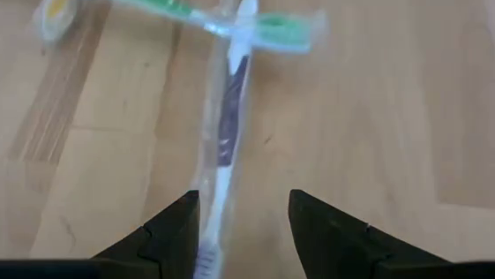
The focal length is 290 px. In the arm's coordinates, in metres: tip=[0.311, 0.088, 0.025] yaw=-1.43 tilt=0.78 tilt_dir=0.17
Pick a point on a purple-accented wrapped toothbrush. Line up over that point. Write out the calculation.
Purple-accented wrapped toothbrush: pixel (228, 124)
Spot straight below the gripper: (241, 214)
Gap right in the image ~ -0.006 m
Gap up in the image ~ 0.043 m
Image right, in the arm's axes = (cos(yaw), sin(yaw)) = (cos(-1.43), sin(-1.43)) = (0.140, -0.990)
Image up, in the arm's axes = (-sin(yaw), cos(yaw)) = (0.990, 0.140)
Move = gap right * image right + gap up * image up = -0.006 * (0.140, -0.990) + 0.043 * (0.990, 0.140) = (0.042, 0.012) m
Goal = tip + move = (0.311, 0.088) + (0.042, 0.012) = (0.353, 0.100) m
Distance to move = sqrt(0.042**2 + 0.012**2) = 0.044 m
Already lined up (within 0.02 m)? 0.044 >= 0.02, so no
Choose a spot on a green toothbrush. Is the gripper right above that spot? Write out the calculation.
Green toothbrush: pixel (196, 17)
Spot straight below the gripper: (241, 214)
Gap right in the image ~ -0.021 m
Gap up in the image ~ 0.099 m
Image right, in the arm's axes = (cos(yaw), sin(yaw)) = (cos(-1.43), sin(-1.43)) = (0.140, -0.990)
Image up, in the arm's axes = (-sin(yaw), cos(yaw)) = (0.990, 0.140)
Move = gap right * image right + gap up * image up = -0.021 * (0.140, -0.990) + 0.099 * (0.990, 0.140) = (0.095, 0.035) m
Goal = tip + move = (0.311, 0.088) + (0.095, 0.035) = (0.406, 0.123) m
Distance to move = sqrt(0.095**2 + 0.035**2) = 0.101 m
Lined up (within 0.02 m)? 0.101 >= 0.02, so no
